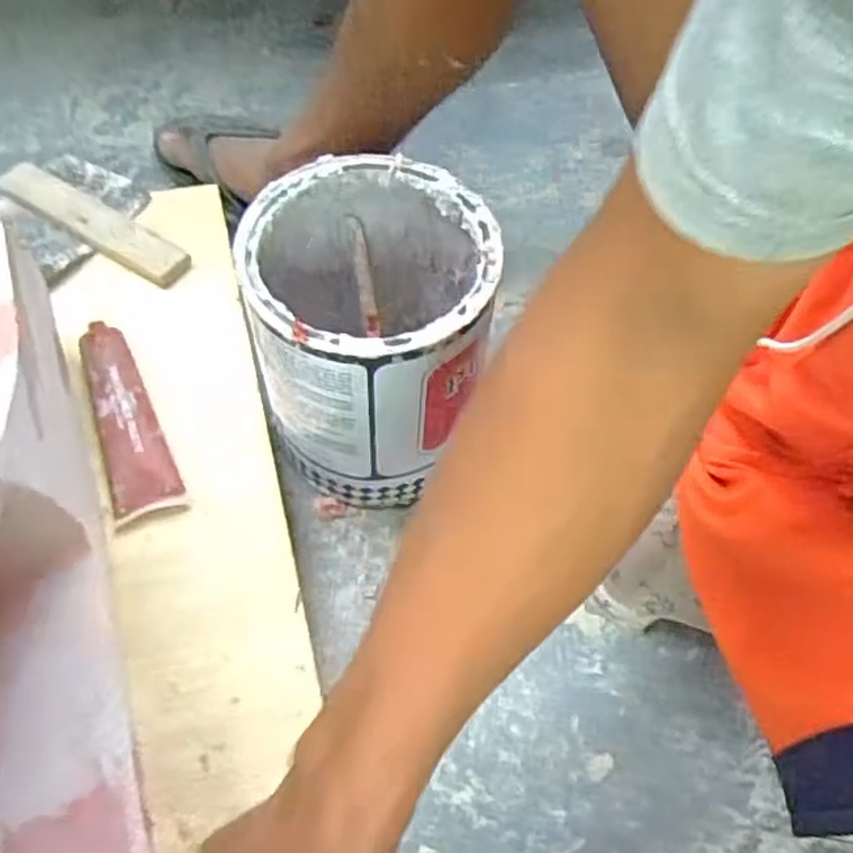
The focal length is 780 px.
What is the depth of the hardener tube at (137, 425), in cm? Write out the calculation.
Opposite edges: (102, 321), (144, 517)
True size ≈ 15.0 cm
Size in pixels = √((144 − 102)² + (517 − 321)²) = 200 px
Depth = focal length × true size ÷ size in pixels = 780 × 15.0 ÷ 200 = 58.5 cm
